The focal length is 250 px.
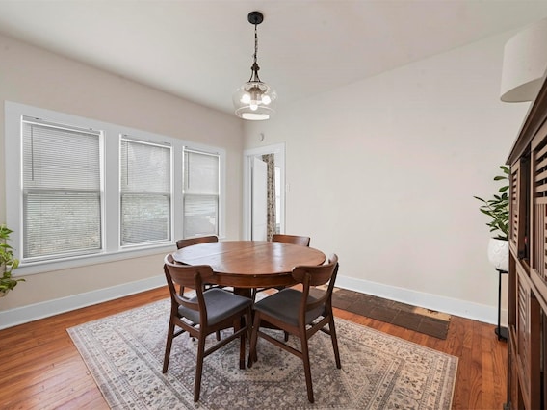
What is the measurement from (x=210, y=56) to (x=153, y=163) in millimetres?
1687

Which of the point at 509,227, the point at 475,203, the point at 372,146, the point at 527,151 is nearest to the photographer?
the point at 527,151

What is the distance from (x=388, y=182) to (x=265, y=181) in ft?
9.02

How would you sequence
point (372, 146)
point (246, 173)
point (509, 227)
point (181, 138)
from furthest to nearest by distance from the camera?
1. point (246, 173)
2. point (181, 138)
3. point (372, 146)
4. point (509, 227)

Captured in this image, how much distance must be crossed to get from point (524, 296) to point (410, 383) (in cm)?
109

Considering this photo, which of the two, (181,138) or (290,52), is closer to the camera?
(290,52)

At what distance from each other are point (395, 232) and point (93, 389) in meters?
3.17

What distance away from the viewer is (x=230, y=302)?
182 cm

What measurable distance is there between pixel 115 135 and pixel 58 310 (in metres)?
2.10

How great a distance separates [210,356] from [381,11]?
3.15 m

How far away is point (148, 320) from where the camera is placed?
8.27 ft

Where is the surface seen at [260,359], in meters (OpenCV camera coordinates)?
(-0.10, 1.17, 1.91)

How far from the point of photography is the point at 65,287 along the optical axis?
2760 mm

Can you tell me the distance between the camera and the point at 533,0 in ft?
6.53

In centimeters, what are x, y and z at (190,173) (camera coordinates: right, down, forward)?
(-135, -51, 405)

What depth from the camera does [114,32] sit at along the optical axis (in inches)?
92.3

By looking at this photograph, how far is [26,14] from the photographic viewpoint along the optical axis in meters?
2.12

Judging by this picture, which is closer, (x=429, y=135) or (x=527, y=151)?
(x=527, y=151)

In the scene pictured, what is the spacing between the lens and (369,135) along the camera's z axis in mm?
3290

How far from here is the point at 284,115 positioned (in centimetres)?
416

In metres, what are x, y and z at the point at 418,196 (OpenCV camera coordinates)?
(1.68, -0.10, 2.93)

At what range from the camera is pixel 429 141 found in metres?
2.85
